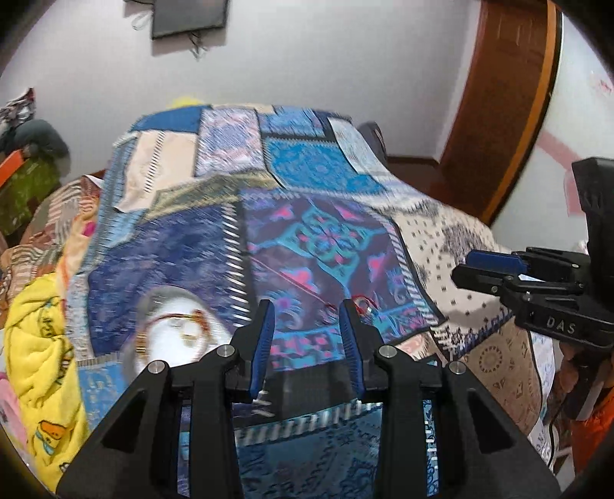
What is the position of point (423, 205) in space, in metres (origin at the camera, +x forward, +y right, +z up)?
(0.396, 0.215, 0.077)

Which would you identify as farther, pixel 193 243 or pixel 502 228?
pixel 502 228

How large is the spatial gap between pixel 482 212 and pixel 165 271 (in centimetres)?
142.7

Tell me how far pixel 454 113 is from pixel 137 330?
2.392m

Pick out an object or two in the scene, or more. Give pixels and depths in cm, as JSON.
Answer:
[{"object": "white dish", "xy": [173, 337], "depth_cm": 15.8}]

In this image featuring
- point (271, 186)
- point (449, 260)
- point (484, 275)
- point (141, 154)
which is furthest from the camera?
point (141, 154)

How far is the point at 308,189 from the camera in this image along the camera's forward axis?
1.372ft

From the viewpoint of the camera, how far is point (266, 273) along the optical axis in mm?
242

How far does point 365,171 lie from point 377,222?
1.119 feet

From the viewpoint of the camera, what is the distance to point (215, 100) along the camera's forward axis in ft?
3.571

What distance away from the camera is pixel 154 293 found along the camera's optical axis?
0.583 ft

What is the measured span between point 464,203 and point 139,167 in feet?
7.100

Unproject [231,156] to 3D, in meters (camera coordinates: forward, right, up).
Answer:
(0.522, -0.184, 0.222)

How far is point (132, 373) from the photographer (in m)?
0.124

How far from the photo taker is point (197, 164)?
1.605 feet

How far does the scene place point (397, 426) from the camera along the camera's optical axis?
45 millimetres

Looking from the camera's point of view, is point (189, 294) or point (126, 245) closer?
point (189, 294)

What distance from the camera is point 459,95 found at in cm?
142.6
